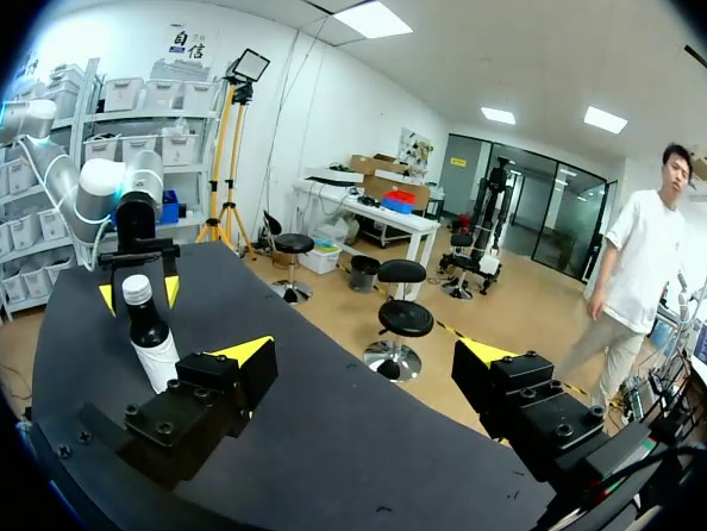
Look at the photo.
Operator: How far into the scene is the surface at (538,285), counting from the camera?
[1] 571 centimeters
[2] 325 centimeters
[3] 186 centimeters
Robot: 2
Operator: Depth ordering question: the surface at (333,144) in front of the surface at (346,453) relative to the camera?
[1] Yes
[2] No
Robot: 2
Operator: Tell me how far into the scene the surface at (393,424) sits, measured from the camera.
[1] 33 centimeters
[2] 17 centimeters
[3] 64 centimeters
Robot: 1
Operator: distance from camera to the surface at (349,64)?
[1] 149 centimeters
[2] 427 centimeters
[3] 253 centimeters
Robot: 3
